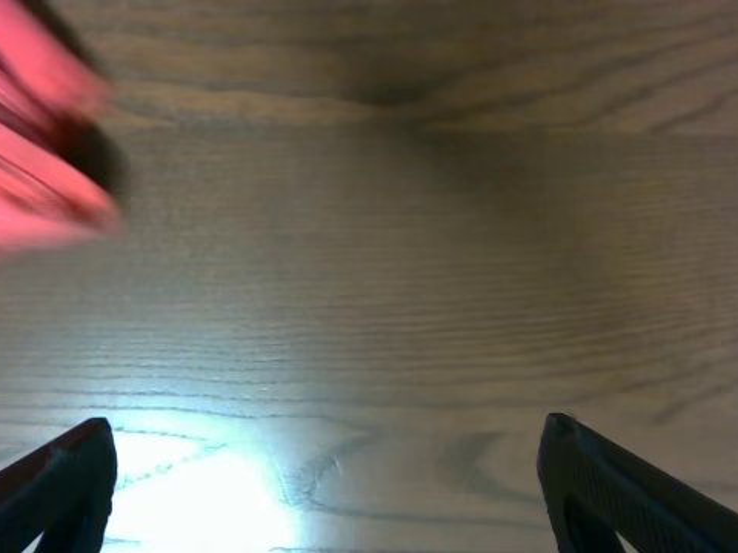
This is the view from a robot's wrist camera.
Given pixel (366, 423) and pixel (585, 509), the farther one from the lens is pixel (366, 423).
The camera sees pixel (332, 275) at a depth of 288 millimeters.
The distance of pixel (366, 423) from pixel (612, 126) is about 231 millimeters.
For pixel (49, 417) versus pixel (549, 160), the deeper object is pixel (549, 160).
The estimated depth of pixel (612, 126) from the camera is 314 millimeters.
